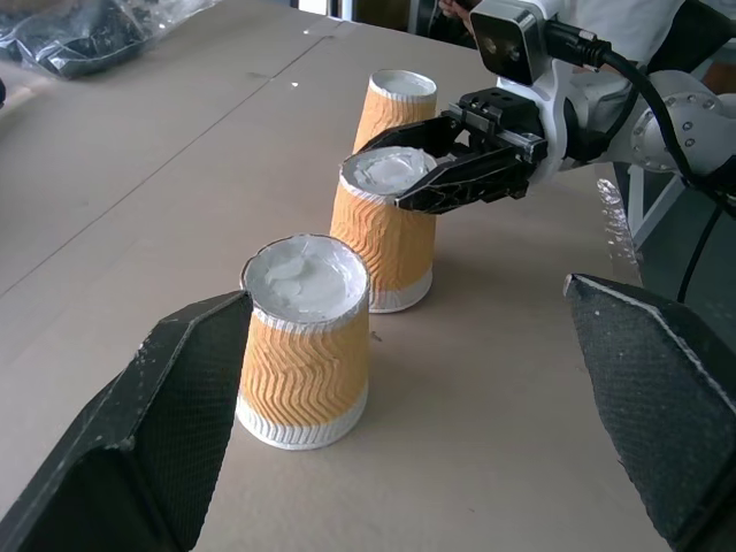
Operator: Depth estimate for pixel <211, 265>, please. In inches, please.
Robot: 11.7 inches
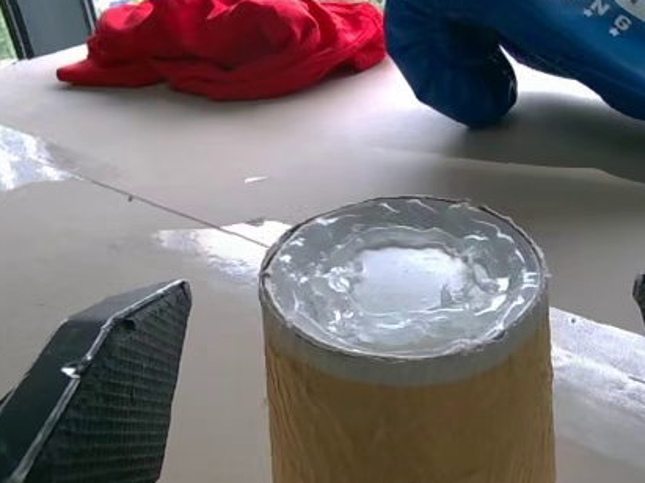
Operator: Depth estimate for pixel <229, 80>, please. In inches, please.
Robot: 18.3 inches
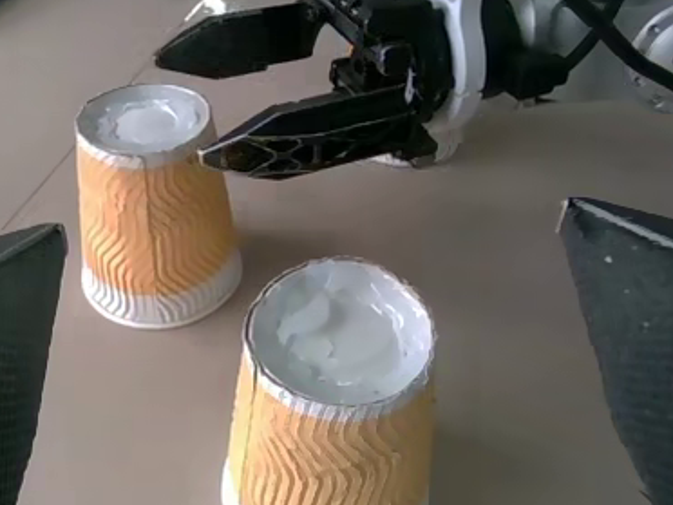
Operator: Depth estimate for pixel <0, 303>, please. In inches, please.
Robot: 2.9 inches
